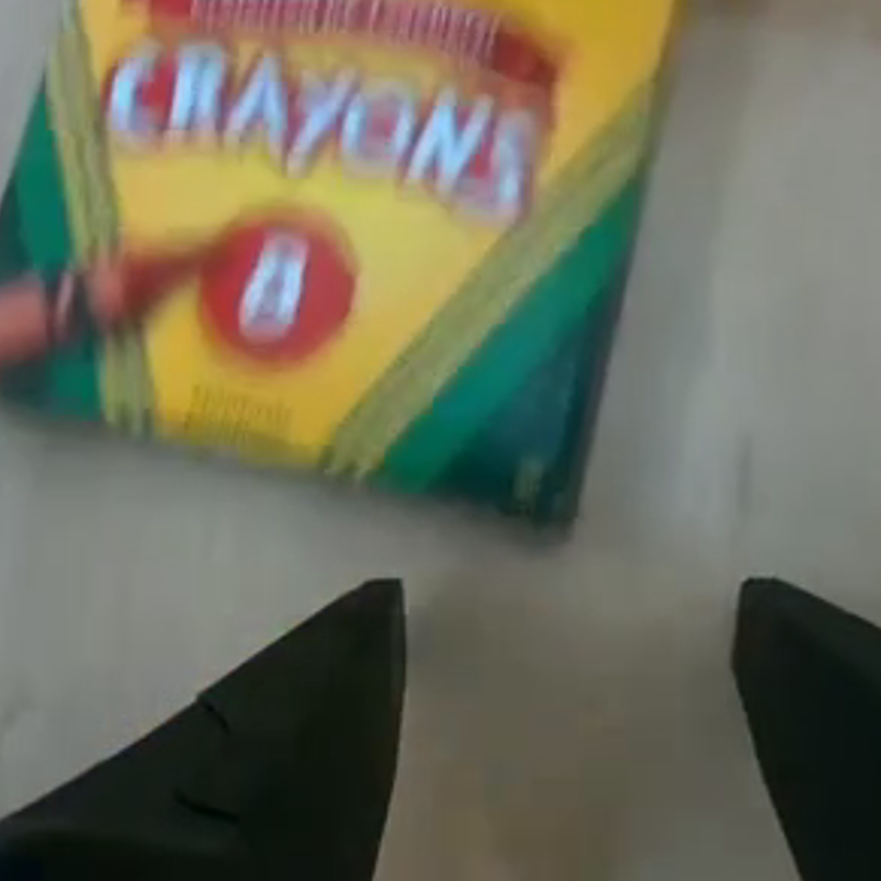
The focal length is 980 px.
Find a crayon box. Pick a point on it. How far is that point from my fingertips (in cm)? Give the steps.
Where the fingertips would meet: pixel (580, 612), depth: about 11.0 cm
Crayon box: pixel (304, 270), depth: about 10.6 cm
Forward = object depth - fingertip depth = 10.6 - 11.0 = -0.4 cm
Right of the fingertips: about -3.0 cm
Down from the fingertips: about -3.7 cm
Distance = sqrt(forward^2 + right^2 + down^2) = sqrt((-0.4)^2 + (-3.0)^2 + (-3.7)^2) = 4.8 cm
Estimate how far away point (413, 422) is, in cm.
10.4
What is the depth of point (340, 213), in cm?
10.7
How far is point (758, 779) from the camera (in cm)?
10.7
